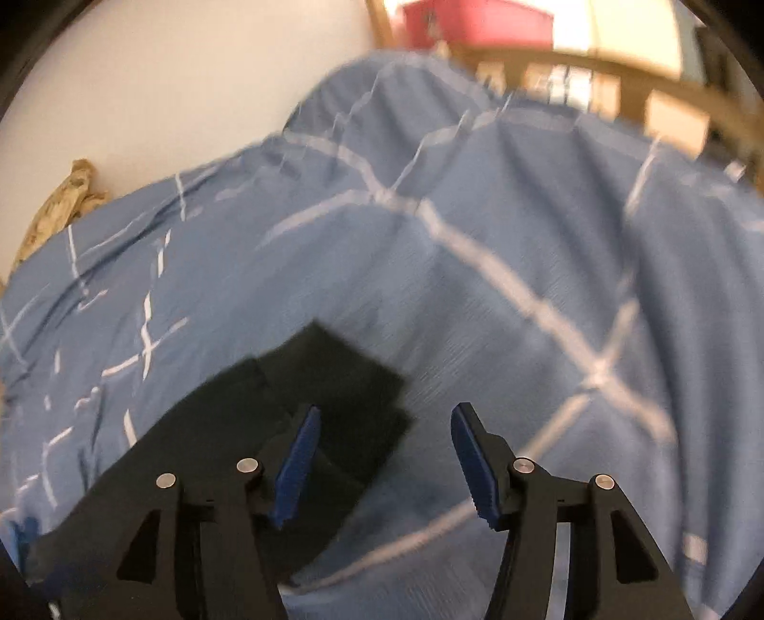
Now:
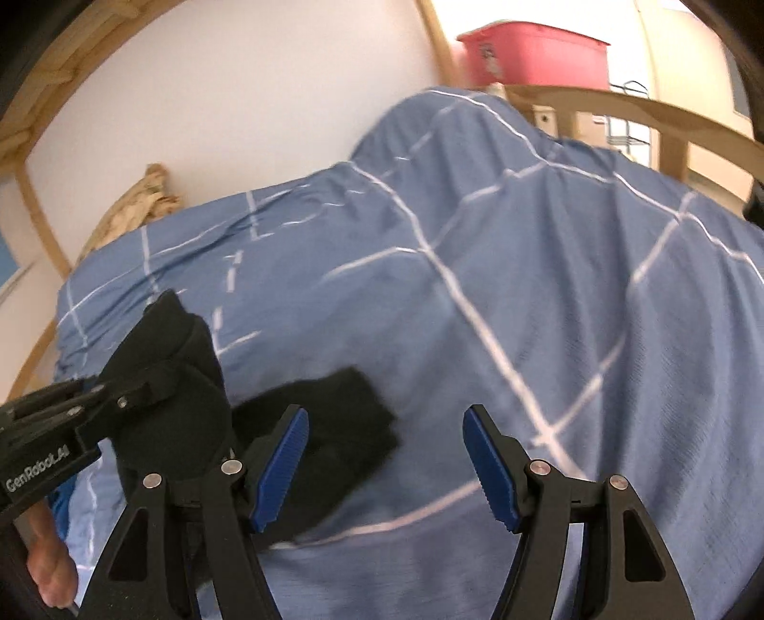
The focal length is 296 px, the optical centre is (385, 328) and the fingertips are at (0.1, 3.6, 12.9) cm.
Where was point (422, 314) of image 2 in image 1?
[396, 257]
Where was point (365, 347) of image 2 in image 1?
[330, 304]
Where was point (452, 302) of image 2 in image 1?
[431, 240]
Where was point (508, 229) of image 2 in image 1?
[478, 164]
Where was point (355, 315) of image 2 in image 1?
[310, 270]
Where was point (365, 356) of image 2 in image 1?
[331, 315]
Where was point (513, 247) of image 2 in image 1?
[488, 181]
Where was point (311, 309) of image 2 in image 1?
[254, 275]
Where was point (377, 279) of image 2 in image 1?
[331, 229]
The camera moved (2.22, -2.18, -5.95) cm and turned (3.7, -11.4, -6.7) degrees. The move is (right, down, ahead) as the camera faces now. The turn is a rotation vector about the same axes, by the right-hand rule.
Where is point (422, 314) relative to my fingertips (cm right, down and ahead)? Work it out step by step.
Same point in image 1: (396, 257)
Lens distortion: small
Without the rotation = (396, 257) rotated by (-3.7, 11.4, 6.7) degrees = (463, 280)
Disparity in x = 463 − 422 = 41 px
Pixels from centre = 463 − 385 = 78 px
Depth = (focal length × move right − pixels from centre × move ahead) ÷ disparity = (296 × 2.22 − 78 × (-5.95)) ÷ 41 = (657.12 − (-464.1)) ÷ 41 = 1121.22 ÷ 41 = 27.3 cm
Right of the camera = (x − centre x) × depth ÷ focal length = (422 − 385) × 27.3 ÷ 296 = 3.4 cm
Down from the camera = (y − centre y) × depth ÷ focal length = (314 − 328) × 27.3 ÷ 296 = -1.3 cm
Offset = (right, down, depth) − fingertips = (3.4, -1.3, 27.3) − (0.1, 3.6, 12.9) = (3.3, -4.9, 14.4) cm
Between the fingers? no
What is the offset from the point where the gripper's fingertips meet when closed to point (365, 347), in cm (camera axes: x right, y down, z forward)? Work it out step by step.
Same point in image 1: (330, 304)
Lens distortion: small
Without the rotation = (330, 304) rotated by (-3.7, 11.4, 6.7) degrees = (391, 321)
Disparity in x = 391 − 365 = 26 px
Pixels from centre = 391 − 385 = 6 px
Depth = (focal length × move right − pixels from centre × move ahead) ÷ disparity = (296 × 2.22 − 6 × (-5.95)) ÷ 26 = (657.12 − (-35.7)) ÷ 26 = 692.82 ÷ 26 = 26.6 cm
Right of the camera = (x − centre x) × depth ÷ focal length = (365 − 385) × 26.6 ÷ 296 = -1.8 cm
Down from the camera = (y − centre y) × depth ÷ focal length = (347 − 328) × 26.6 ÷ 296 = 1.7 cm
Offset = (right, down, depth) − fingertips = (-1.8, 1.7, 26.6) − (0.1, 3.6, 12.9) = (-1.9, -1.9, 13.7) cm
Between the fingers? no
